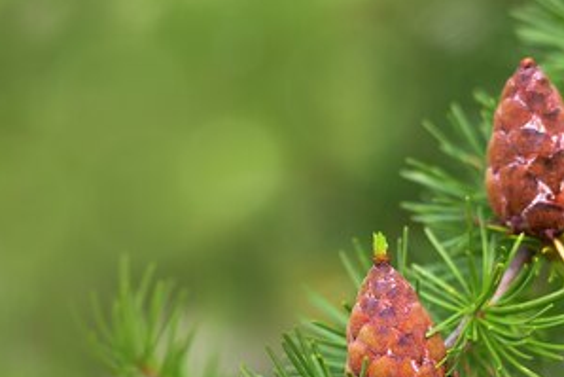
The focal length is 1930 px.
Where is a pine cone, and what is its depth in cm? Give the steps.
Location: (536, 158)
Edge pixels: (525, 59), (546, 239)
Size in the image = sqrt((546 - 525)**2 + (239 - 59)**2) = 181 px
Real size ~ 2.8 cm
Depth = focal length * real size / size in the image = 1930 * 2.8 / 181 = 29.9 cm
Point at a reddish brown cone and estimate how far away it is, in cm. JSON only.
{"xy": [394, 347], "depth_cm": 27.9}
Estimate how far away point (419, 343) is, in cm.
28.0
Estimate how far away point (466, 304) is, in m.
0.293
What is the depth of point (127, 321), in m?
0.341
